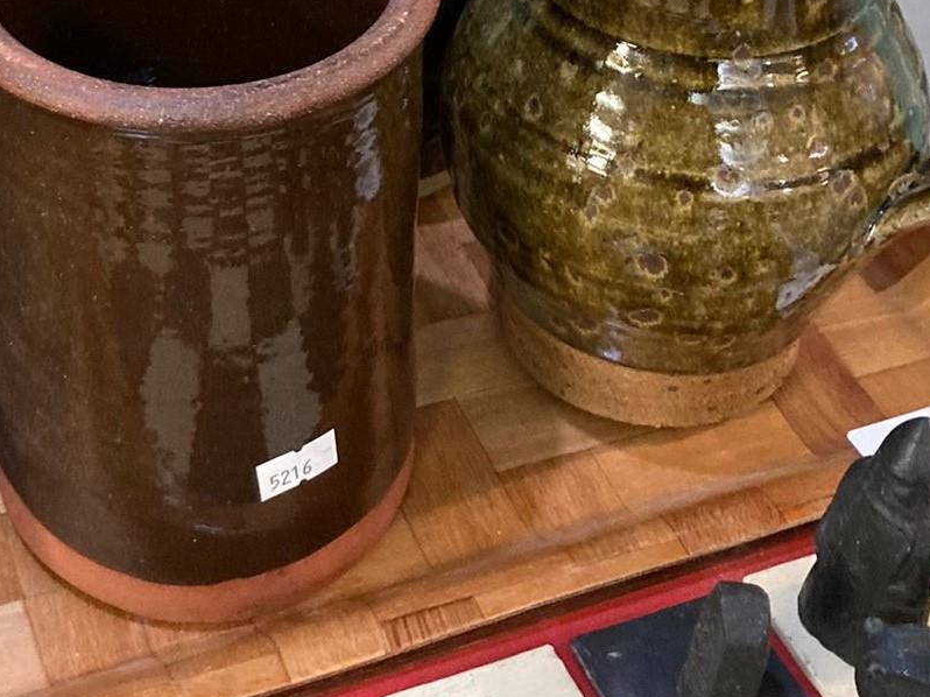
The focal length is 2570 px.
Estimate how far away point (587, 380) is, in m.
0.832
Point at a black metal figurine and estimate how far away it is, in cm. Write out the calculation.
Location: (880, 542)
Opposite edges: (837, 654), (929, 420)
Size in the image = sqrt((929 - 837)^2 + (654 - 420)^2) = 251 px
Real size ≈ 7.5 cm
Distance = focal length * real size / size in the image = 2570 * 7.5 / 251 = 76.8 cm
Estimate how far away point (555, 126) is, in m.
0.776
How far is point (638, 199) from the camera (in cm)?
76.4
